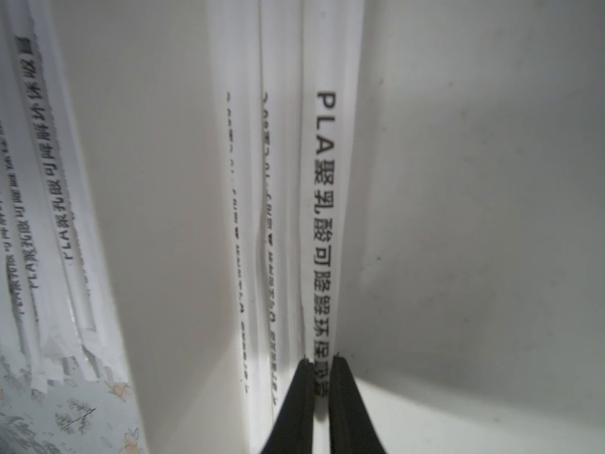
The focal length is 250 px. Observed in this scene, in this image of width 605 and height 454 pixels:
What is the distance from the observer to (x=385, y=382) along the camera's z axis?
92 mm

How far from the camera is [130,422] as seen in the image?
6.62 inches

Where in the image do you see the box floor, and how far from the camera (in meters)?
(513, 197), 0.065 meters

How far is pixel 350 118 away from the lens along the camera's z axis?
0.073 metres

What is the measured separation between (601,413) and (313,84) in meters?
0.126

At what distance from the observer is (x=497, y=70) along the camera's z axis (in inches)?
2.37

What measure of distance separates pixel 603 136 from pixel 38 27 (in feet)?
0.605

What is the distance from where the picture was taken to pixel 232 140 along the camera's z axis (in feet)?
0.287

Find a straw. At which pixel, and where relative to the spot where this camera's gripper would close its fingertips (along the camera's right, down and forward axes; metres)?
(328, 197), offset (0.000, -0.059, -0.015)

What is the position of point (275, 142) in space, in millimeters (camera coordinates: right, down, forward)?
(-8, -25, 81)

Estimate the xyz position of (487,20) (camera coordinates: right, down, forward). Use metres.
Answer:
(0.045, -0.047, 0.059)

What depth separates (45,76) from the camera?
0.109 m

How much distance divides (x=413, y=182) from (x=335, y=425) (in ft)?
0.212

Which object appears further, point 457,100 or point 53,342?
point 53,342

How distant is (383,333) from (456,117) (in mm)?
67

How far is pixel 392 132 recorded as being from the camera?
72 mm

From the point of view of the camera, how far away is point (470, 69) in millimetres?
62

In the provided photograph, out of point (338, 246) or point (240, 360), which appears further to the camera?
point (240, 360)

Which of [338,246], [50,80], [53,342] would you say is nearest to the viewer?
[338,246]
